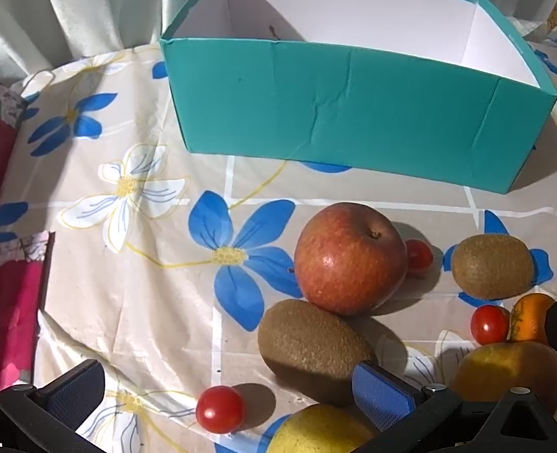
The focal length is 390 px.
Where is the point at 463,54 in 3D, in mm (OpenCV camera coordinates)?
(226, -209, 397)

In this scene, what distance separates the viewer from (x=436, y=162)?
289 mm

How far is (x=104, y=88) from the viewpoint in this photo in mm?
389

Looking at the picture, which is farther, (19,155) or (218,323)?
(19,155)

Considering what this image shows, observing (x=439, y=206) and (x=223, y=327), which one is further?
(x=439, y=206)

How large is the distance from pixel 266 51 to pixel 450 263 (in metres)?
0.181

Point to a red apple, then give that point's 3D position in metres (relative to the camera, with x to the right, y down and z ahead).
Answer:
[351, 257], at (0.038, 0.015, 0.198)

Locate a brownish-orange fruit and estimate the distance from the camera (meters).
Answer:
(508, 370), 0.154 meters

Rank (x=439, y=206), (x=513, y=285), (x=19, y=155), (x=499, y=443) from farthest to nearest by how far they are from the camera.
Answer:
(x=19, y=155)
(x=439, y=206)
(x=513, y=285)
(x=499, y=443)

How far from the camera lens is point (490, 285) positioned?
8.81 inches

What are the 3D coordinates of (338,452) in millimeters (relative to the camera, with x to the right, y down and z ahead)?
(29, 96, 147)

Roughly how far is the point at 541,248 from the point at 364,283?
191 mm

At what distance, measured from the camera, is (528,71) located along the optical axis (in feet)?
0.843

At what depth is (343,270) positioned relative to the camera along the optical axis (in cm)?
19.8

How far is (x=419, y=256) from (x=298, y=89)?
0.136 metres

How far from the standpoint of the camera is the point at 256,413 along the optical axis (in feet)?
0.662

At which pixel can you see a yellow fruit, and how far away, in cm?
[317, 439], 15.5 cm

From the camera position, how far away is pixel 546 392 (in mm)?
145

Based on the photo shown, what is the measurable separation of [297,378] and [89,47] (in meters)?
0.465

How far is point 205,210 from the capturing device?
0.285 m

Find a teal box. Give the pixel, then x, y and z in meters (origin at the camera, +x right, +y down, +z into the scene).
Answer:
(351,114), at (0.053, -0.080, 0.265)
